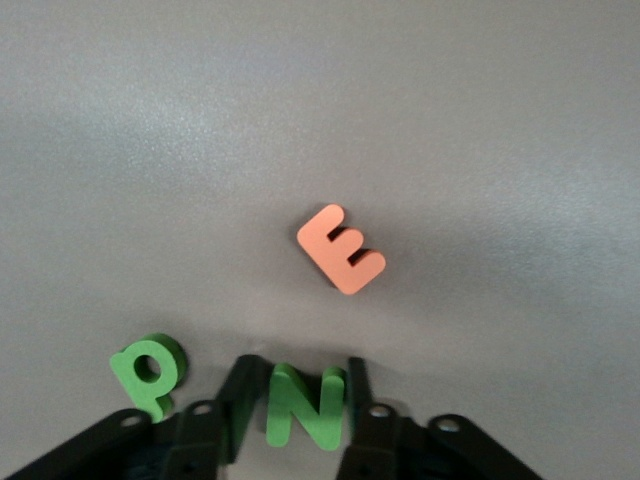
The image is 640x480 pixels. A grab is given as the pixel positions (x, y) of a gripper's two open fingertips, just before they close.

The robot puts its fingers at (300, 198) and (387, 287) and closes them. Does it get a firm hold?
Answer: Yes

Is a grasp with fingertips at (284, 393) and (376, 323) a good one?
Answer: No

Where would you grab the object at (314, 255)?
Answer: [[298, 283], [383, 211]]

